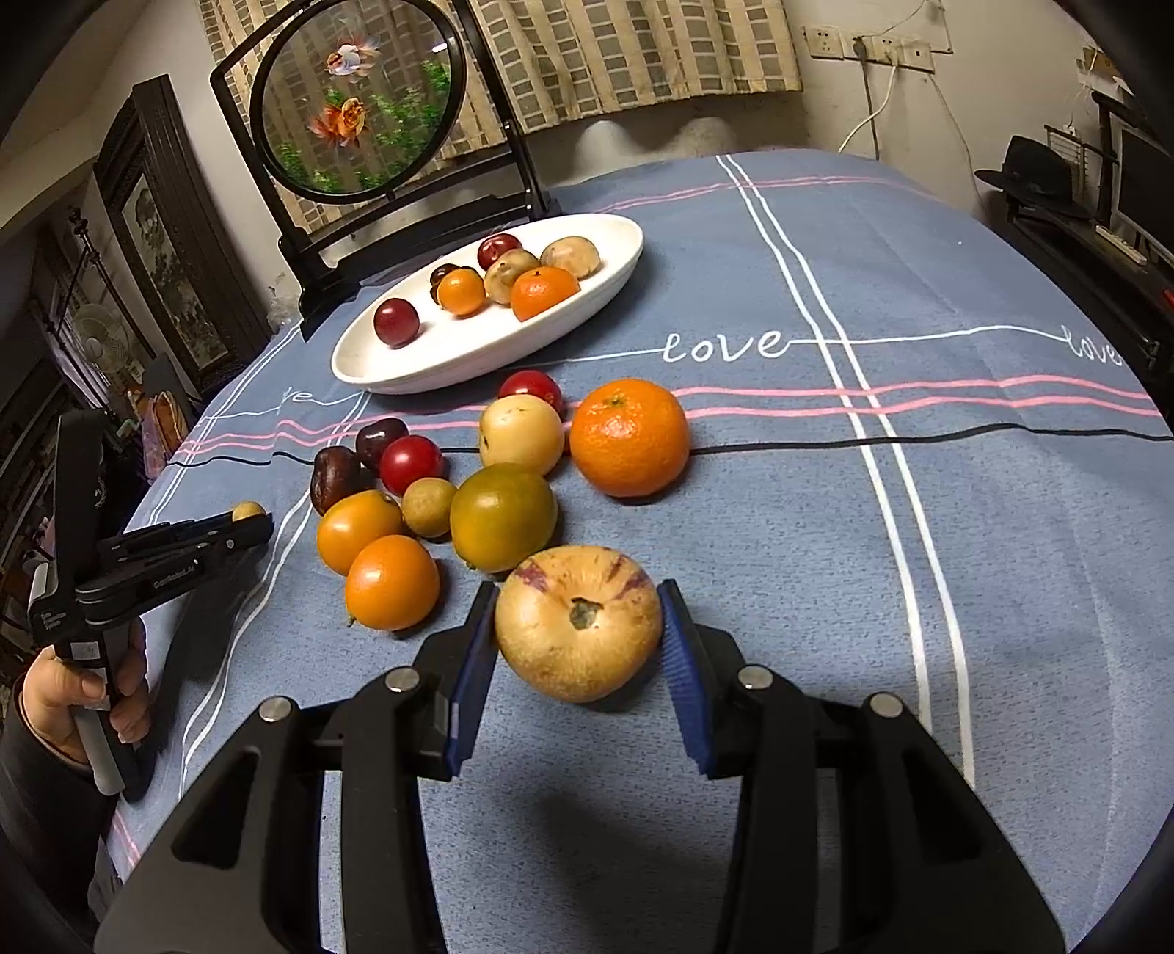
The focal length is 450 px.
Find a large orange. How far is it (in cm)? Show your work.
Location: (629, 428)
Edges: (569, 438), (689, 438)
Size in pixels = 689 − 569 = 120 px
Physical size ≈ 4.3 cm
Depth = focal length × physical size / size in pixels = 450 × 4.3 / 120 = 16.1 cm
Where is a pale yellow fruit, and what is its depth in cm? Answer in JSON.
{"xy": [519, 428], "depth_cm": 17.6}
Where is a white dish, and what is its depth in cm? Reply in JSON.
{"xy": [486, 346], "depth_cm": 22.1}
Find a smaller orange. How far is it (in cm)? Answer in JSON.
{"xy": [540, 289], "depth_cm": 24.9}
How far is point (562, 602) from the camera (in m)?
0.103
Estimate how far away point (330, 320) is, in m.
0.495
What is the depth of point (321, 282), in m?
0.516
